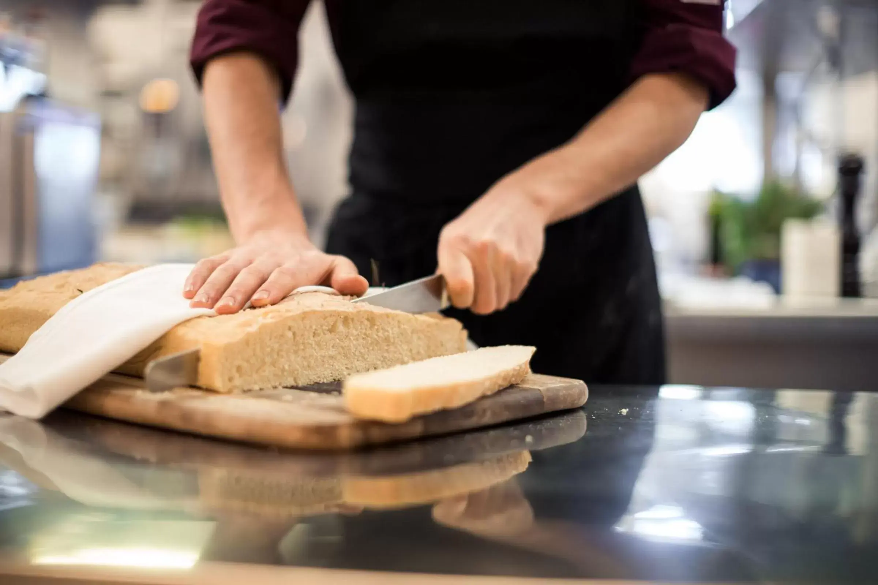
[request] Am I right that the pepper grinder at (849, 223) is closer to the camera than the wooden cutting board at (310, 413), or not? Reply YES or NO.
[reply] NO.
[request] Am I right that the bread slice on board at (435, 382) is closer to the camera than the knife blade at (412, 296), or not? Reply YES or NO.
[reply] YES.
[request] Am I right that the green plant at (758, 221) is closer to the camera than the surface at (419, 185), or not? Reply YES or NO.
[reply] NO.
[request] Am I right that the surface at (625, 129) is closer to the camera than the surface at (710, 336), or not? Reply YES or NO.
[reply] YES.
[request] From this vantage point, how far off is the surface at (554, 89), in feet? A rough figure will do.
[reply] The depth is 5 feet.
